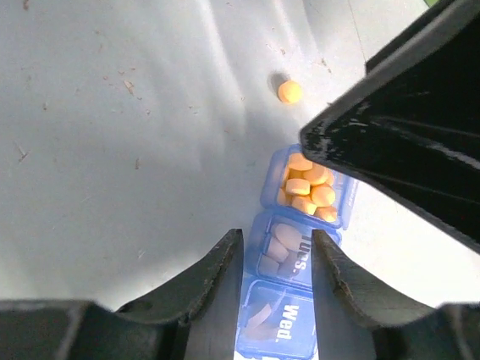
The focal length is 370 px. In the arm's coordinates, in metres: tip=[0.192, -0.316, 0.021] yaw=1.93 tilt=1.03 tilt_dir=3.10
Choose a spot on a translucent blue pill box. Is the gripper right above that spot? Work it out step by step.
Translucent blue pill box: pixel (277, 257)
Spot straight below the gripper: (277, 241)
Offset right in the picture ≈ -0.001 m
Offset up in the picture ≈ -0.006 m
Picture right, in the arm's axes = (cos(yaw), sin(yaw)) = (cos(1.93), sin(1.93)) = (-0.352, 0.936)
Picture up, in the arm's axes = (-sin(yaw), cos(yaw)) = (-0.936, -0.352)
Move = offset right × picture right + offset up × picture up = -0.001 × (-0.352, 0.936) + (-0.006) × (-0.936, -0.352) = (0.006, 0.001) m
Goal = tip + move = (0.192, -0.316) + (0.006, 0.001) = (0.198, -0.315) m
Length of the move = √(0.006² + 0.001²) = 0.006 m
Lined up (within 0.02 m)? 0.006 < 0.02, so yes
